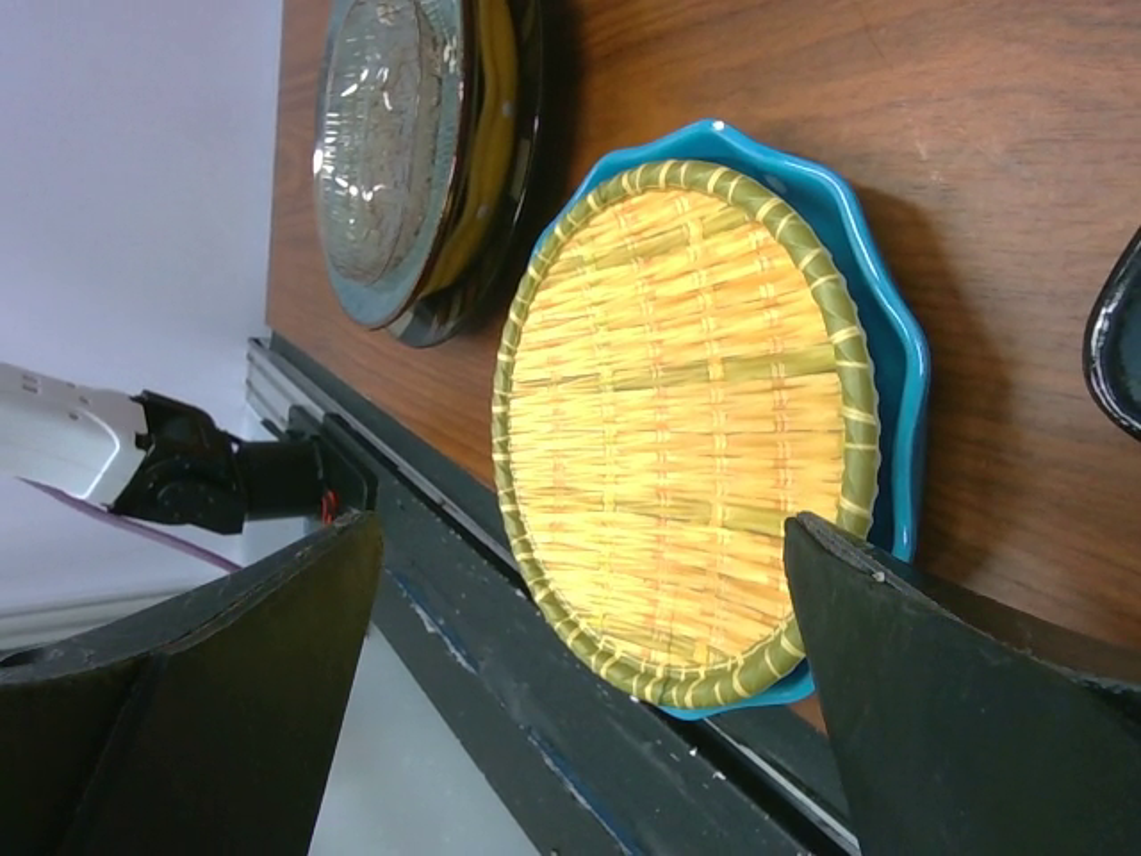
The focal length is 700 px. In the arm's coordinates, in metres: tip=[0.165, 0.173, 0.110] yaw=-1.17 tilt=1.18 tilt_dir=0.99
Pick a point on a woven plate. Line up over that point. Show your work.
Woven plate: pixel (683, 402)
Spot straight below the gripper: (797, 503)
Offset right in the image ≈ -0.050 m
Offset up in the image ≈ 0.030 m
Image right, in the arm's axes = (cos(yaw), sin(yaw)) = (cos(-1.17), sin(-1.17)) = (0.390, -0.921)
Image up, in the arm's axes = (-sin(yaw), cos(yaw)) = (0.921, 0.390)
Move = offset right × image right + offset up × image up = -0.050 × (0.390, -0.921) + 0.030 × (0.921, 0.390) = (0.008, 0.058) m
Target = tip + move = (0.165, 0.173) + (0.008, 0.058) = (0.173, 0.231) m
Distance to move = √(0.008² + 0.058²) = 0.059 m
Lined up to begin with (within 0.02 m)? 0.059 ≥ 0.02, so no
